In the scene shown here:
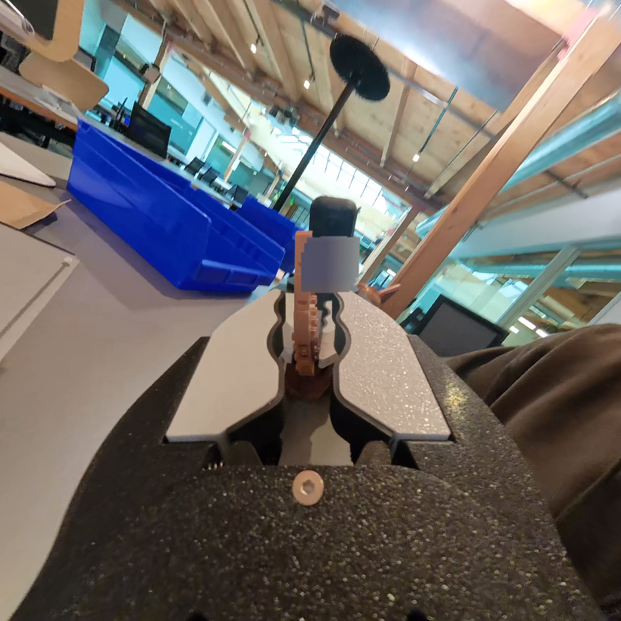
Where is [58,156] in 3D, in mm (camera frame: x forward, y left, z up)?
(512, 494, 303)

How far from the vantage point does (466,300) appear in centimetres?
436.1

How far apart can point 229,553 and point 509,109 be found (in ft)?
12.57

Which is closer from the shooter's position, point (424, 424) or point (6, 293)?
point (424, 424)

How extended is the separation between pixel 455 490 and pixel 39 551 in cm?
15.0

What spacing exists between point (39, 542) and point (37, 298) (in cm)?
9.6

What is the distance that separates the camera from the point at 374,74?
55.59 inches

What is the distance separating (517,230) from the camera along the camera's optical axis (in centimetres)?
373.5

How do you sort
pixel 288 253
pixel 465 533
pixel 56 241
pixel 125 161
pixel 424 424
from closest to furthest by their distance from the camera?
pixel 465 533
pixel 424 424
pixel 56 241
pixel 125 161
pixel 288 253

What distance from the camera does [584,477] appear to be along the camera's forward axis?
21.0cm

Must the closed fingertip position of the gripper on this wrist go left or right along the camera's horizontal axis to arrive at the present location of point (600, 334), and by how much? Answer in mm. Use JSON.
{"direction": "right", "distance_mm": 308}

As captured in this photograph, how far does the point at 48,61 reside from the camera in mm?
1296

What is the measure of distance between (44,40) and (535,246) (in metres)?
4.12

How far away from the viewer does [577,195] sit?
2.98 metres

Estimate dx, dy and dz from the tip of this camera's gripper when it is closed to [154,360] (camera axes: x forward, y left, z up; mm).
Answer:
(68, 127, -51)

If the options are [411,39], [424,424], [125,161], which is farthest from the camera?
[411,39]

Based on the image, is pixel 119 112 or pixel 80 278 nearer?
pixel 80 278

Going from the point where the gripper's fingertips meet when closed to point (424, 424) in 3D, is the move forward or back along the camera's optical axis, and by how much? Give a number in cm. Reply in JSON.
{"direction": "back", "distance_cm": 7.9}

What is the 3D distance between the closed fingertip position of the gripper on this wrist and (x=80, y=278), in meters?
0.24

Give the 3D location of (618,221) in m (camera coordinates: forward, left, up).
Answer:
(2.215, -2.622, 0.755)

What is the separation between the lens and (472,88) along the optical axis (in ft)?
5.81

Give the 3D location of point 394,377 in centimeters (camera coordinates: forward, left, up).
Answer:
(7.8, -2.5, -2.0)

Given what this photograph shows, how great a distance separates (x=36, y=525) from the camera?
103mm

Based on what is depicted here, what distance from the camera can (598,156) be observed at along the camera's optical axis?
275.4cm

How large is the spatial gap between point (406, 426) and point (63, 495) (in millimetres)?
151

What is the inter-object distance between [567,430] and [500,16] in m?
2.67

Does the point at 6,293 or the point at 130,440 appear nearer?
the point at 130,440
